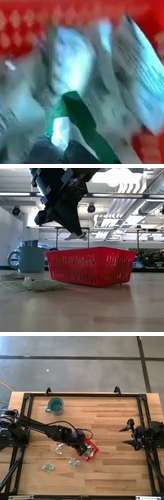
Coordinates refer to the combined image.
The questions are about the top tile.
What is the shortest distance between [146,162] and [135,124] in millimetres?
26

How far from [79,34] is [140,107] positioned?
50 millimetres

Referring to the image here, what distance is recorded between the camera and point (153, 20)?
18.8 cm

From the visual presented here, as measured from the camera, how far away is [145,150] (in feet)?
0.653

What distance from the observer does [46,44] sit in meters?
0.163

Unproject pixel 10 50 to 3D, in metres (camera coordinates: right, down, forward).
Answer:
(-0.035, -0.015, 0.165)

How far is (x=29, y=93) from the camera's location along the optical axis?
159 mm

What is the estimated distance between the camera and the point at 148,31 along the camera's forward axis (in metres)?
0.190

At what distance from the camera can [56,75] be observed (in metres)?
0.161

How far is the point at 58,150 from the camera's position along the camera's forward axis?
0.097 metres

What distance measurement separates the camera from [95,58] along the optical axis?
0.547 ft

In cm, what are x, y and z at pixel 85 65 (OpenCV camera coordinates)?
(0.1, -0.7, 16.2)

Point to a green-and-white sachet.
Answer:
(73, 117)
